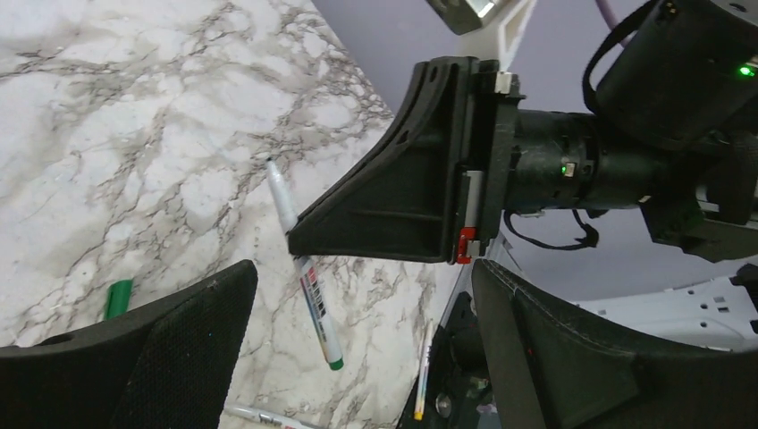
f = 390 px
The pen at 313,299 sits 3 inches from the gripper's fingertips.
